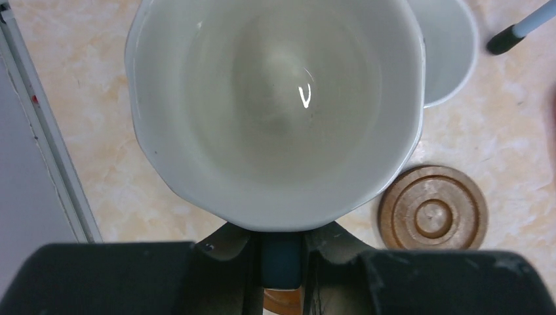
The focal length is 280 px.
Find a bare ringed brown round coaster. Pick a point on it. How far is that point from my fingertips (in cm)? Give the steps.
Where the fingertips would meet: pixel (282, 194), depth ≈ 14.9 cm
Bare ringed brown round coaster: pixel (433, 216), depth ≈ 29.1 cm
Forward = object depth − fingertip depth = 29.1 − 14.9 = 14.2 cm
Right of the fingertips ≈ 15.6 cm
Down from the fingertips ≈ 4.1 cm
Straight-line distance = √(forward² + right² + down²) = √(14.2² + 15.6² + 4.1²) = 21.5 cm
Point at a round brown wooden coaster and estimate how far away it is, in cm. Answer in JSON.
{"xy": [282, 301], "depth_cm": 28.8}
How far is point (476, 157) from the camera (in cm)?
29.3
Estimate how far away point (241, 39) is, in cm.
10.0
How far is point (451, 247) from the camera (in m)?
0.290
